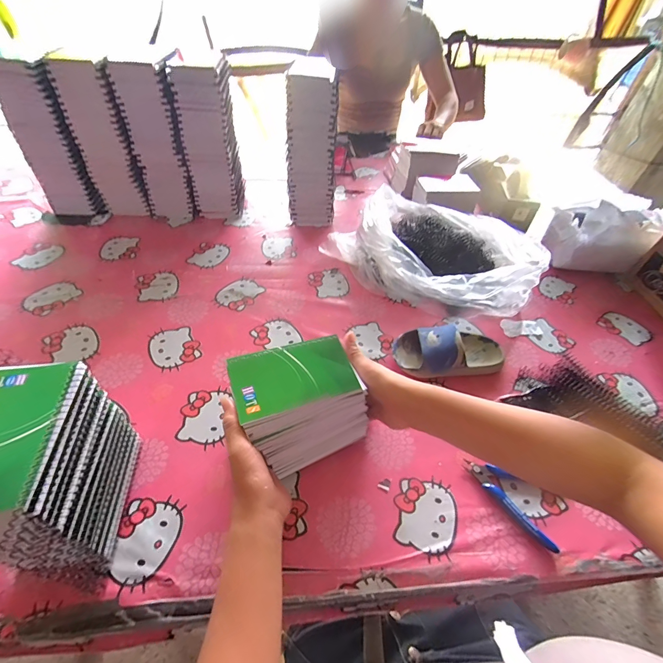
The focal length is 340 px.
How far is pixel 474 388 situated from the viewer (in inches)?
20.62

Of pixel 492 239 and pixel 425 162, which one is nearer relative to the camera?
pixel 492 239

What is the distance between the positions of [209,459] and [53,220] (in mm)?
693

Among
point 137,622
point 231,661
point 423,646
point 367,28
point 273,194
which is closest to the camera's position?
point 231,661

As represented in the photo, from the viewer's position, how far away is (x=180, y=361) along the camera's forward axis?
0.534 meters

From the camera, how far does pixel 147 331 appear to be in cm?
56.9

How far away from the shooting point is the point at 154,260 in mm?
687

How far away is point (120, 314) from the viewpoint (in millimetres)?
592

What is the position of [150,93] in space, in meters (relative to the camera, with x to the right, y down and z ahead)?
(-0.333, -0.440, 0.634)

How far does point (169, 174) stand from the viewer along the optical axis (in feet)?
2.416

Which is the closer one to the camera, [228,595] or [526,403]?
[228,595]

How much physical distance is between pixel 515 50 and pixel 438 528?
2.064 metres

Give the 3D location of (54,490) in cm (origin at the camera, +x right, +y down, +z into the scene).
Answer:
(-22.7, 13.0, 28.3)

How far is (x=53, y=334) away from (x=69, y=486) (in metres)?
0.358

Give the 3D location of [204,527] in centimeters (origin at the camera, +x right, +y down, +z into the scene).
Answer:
(-14.2, 22.0, 38.5)

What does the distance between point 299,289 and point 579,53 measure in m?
2.118

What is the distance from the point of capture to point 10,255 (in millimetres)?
672

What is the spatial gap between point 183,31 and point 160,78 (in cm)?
117.4

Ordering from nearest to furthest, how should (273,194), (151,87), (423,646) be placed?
(423,646) < (151,87) < (273,194)

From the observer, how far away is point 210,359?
537 mm

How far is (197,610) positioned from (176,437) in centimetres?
19.2

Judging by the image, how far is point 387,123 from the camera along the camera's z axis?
134.8 centimetres

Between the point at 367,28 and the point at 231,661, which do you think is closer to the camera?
the point at 231,661
